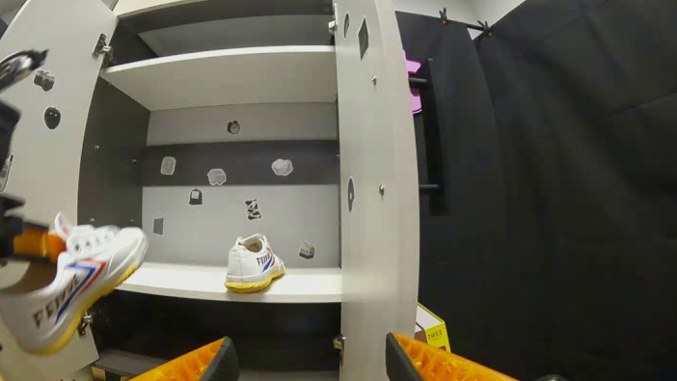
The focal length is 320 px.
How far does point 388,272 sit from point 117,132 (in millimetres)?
647

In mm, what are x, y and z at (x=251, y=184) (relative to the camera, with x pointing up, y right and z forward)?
(17, -218, 748)

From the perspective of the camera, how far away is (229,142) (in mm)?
749

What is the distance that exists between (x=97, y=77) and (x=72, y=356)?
0.59 meters

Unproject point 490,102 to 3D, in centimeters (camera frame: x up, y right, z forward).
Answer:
(34.7, 54.1, 95.3)

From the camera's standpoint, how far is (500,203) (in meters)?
0.90

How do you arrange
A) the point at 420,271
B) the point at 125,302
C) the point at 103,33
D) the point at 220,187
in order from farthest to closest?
the point at 420,271 > the point at 220,187 > the point at 125,302 > the point at 103,33

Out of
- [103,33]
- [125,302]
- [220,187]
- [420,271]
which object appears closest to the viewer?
[103,33]

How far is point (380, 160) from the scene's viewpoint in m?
0.24

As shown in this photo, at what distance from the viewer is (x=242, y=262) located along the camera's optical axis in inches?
16.91

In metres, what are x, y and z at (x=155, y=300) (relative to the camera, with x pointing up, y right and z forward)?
(-0.331, -0.474, 0.659)

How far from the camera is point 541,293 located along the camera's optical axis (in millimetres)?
744

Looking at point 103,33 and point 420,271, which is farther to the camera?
point 420,271

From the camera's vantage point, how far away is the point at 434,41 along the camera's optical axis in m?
0.98

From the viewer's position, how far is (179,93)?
0.61 meters

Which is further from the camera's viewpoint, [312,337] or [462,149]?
[462,149]

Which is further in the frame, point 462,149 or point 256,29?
point 462,149

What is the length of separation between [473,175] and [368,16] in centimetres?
78.4

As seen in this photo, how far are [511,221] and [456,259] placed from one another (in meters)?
0.25

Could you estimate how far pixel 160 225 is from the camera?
69.9cm

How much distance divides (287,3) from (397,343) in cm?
64.6

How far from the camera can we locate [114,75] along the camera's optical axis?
1.458 ft

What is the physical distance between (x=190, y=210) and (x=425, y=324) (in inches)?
24.40
